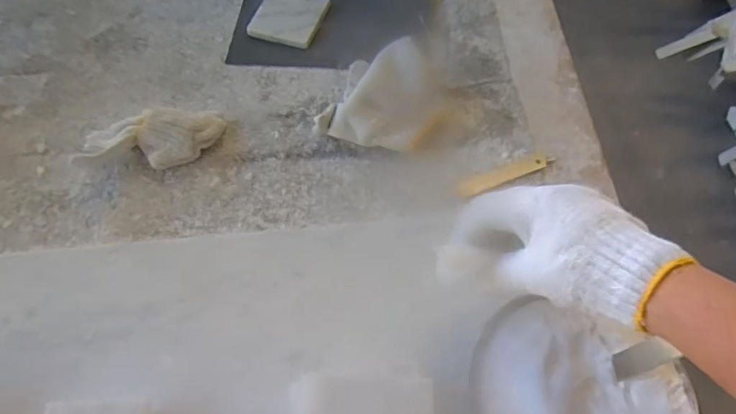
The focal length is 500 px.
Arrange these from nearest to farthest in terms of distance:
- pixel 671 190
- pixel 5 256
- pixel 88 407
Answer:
pixel 88 407 < pixel 5 256 < pixel 671 190

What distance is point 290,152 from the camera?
51.6cm

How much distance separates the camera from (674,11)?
1.704 meters

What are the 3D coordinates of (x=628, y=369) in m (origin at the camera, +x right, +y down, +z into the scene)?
(0.185, 0.116, 0.361)

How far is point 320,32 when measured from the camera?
58.2 cm

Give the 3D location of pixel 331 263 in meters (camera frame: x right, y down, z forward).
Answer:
(-0.034, 0.052, 0.456)

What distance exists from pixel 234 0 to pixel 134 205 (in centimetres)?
28.8

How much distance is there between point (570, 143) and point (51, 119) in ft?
1.826

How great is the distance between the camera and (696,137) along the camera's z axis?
1429 mm

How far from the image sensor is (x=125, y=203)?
49.8 cm

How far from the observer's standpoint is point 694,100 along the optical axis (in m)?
1.435

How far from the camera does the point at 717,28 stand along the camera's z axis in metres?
1.336

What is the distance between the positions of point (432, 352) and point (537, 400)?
8.5 cm

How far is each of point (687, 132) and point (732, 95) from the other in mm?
138

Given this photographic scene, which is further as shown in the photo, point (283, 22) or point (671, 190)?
point (671, 190)

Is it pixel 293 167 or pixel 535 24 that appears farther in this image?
pixel 535 24

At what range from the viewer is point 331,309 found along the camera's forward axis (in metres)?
0.436

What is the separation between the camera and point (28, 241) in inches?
18.76

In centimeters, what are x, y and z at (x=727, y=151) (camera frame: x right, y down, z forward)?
(97.9, -15.2, 138.2)

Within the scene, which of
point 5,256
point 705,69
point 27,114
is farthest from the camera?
point 705,69

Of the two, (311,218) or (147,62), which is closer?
(311,218)

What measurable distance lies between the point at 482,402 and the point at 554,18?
444 mm

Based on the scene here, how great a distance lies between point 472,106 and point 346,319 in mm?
259
